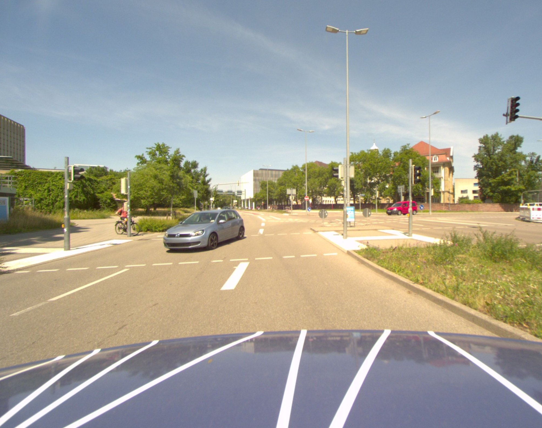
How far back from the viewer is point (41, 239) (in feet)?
45.9

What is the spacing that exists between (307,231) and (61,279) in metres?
11.2

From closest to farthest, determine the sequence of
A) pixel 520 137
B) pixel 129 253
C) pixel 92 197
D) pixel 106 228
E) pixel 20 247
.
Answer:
pixel 129 253 < pixel 20 247 < pixel 106 228 < pixel 92 197 < pixel 520 137

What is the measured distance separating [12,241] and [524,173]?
88.8m

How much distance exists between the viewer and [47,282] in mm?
6783

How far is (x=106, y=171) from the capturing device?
85216mm

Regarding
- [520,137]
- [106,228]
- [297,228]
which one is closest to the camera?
[297,228]

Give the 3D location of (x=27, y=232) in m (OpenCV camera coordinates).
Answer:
(-13.23, 1.01, 15.83)

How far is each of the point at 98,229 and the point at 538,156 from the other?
87.3 meters

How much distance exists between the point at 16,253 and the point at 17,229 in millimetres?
7326

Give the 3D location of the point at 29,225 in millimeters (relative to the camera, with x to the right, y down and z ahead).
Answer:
(-14137, 670, 16993)

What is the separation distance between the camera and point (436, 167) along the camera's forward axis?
71717mm

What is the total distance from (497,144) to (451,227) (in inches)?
2925

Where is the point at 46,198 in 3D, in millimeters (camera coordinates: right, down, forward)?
(-27952, -2044, 35713)

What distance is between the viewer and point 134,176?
37.0 meters

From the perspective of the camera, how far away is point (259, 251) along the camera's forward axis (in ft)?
30.9

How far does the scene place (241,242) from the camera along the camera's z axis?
1171cm

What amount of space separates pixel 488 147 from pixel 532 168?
40.7 ft

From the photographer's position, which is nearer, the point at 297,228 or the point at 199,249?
the point at 199,249

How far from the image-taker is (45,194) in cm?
3566

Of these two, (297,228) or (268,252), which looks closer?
(268,252)

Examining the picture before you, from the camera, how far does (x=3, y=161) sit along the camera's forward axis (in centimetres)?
5352
